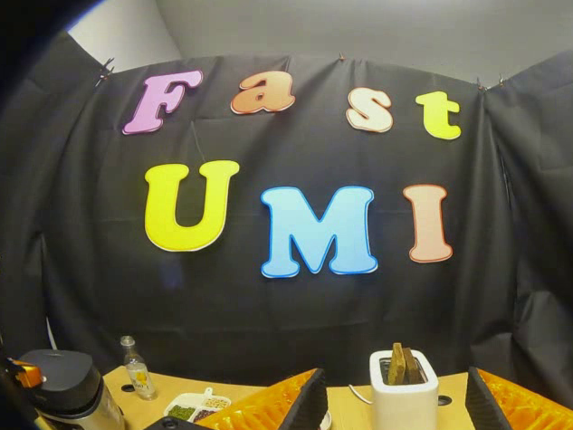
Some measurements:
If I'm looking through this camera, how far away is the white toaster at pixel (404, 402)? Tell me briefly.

I'd estimate 359mm.

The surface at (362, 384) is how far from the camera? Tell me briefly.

789mm or so.

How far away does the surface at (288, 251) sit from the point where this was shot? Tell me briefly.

Roughly 895mm from the viewpoint.

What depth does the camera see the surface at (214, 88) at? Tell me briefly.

The camera is 1079mm from the surface at (214, 88).

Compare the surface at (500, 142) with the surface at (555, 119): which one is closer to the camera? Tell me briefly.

The surface at (555, 119), by the look of it.

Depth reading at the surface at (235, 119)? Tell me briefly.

Depth: 1021mm.

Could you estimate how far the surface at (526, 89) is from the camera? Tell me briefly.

833mm.

